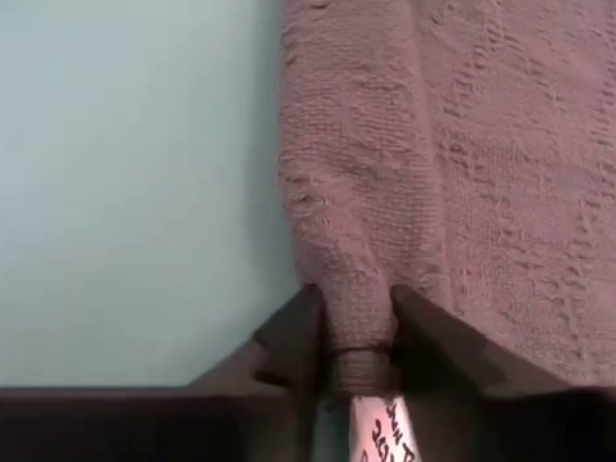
range to point (614, 200): 159 millimetres
estimated depth of point (185, 221): 108 millimetres
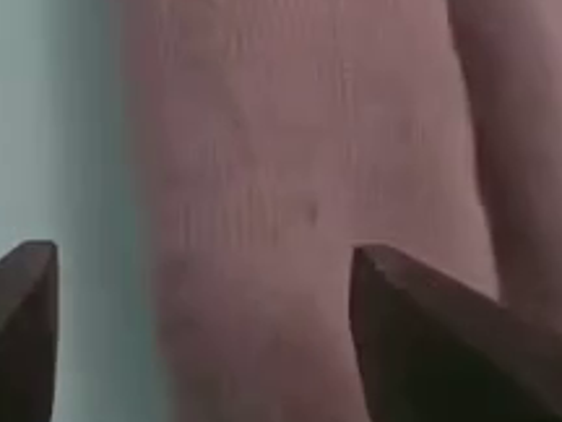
range to point (206, 319): 133 millimetres
estimated depth of point (271, 347): 134 millimetres
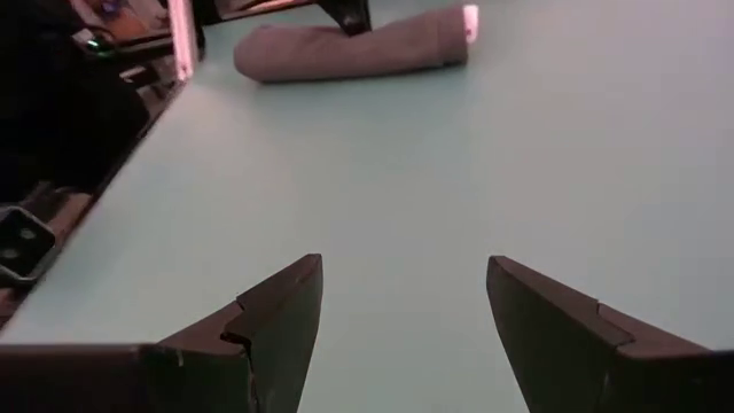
range to point (124, 61): 537 millimetres
estimated depth of point (577, 194): 247 millimetres
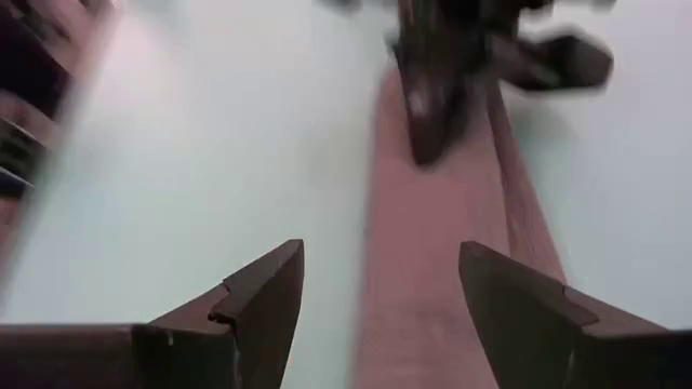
range to point (90, 82): 426 millimetres
estimated depth of point (571, 83): 233 millimetres
